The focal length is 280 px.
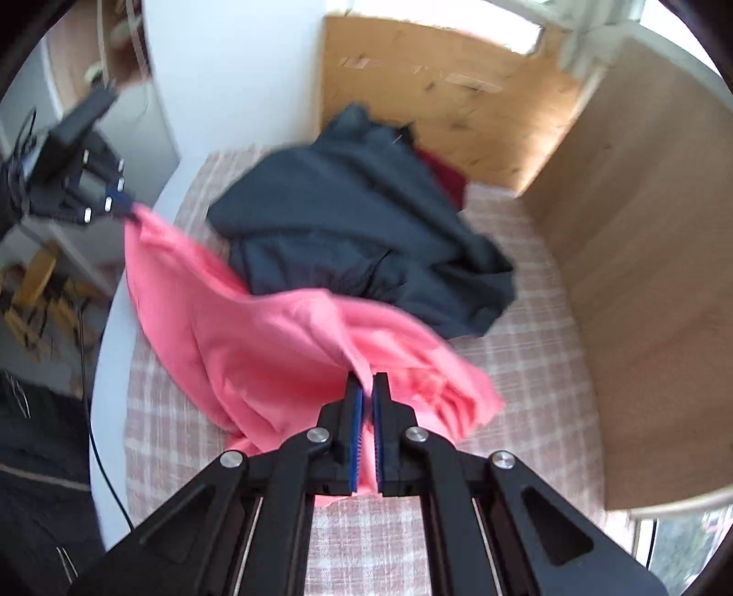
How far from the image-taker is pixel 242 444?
0.684 feet

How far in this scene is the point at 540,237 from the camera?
0.382 metres

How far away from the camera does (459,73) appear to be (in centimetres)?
32.4

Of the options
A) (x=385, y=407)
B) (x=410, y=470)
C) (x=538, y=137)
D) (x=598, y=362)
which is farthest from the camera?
(x=538, y=137)

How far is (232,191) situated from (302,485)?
269 millimetres

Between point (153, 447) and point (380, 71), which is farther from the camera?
point (380, 71)

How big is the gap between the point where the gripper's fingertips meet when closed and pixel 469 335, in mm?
195

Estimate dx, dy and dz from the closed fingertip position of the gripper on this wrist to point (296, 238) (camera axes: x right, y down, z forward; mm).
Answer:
(-63, -97, 109)

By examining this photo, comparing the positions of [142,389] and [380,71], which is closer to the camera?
[142,389]

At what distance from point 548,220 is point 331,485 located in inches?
17.74

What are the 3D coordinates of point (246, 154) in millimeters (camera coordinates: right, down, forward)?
(-228, -290, 440)

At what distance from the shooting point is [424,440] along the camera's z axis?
76 millimetres

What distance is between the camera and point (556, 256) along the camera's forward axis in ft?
1.162

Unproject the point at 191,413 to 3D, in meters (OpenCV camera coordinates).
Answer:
(-0.181, 0.108, 0.235)

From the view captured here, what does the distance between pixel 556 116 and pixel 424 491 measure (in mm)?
636

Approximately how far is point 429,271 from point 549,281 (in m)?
0.220

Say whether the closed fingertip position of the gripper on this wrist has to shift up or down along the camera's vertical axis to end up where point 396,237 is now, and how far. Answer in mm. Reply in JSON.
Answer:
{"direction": "up", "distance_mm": 101}

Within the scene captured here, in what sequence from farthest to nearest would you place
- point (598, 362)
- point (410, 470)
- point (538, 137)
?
point (538, 137) → point (598, 362) → point (410, 470)

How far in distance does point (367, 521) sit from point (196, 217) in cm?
45.1

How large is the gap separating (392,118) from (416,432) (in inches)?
18.12

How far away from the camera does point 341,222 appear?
0.242m

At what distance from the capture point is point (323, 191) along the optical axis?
24.5 centimetres

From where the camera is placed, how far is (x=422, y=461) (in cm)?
7.1

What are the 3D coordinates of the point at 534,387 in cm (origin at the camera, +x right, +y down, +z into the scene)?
(18.9, 8.9, 27.1)

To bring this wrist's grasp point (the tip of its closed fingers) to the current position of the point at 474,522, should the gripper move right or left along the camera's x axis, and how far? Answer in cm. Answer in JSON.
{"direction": "right", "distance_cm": 2.2}

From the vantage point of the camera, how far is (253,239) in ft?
0.774
